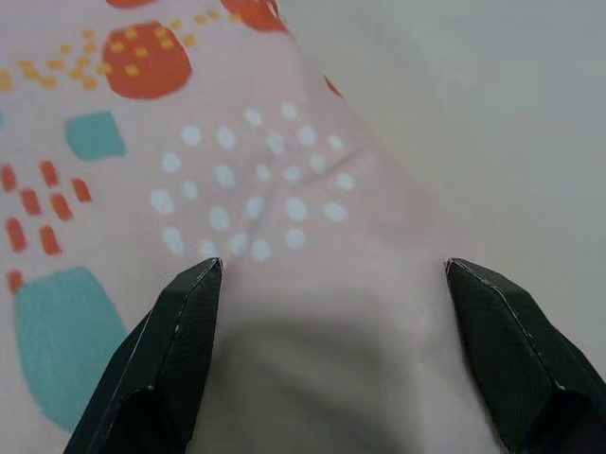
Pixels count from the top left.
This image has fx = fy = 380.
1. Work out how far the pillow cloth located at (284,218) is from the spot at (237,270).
2 centimetres.
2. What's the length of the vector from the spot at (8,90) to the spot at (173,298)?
8 centimetres.
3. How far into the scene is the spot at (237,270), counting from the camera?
11 centimetres.
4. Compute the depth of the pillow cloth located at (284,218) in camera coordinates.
11 centimetres.
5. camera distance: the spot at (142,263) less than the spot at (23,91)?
Yes.
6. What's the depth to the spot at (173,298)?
8 centimetres.
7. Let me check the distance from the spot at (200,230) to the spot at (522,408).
9 centimetres.
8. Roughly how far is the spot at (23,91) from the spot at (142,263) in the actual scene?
8 centimetres.
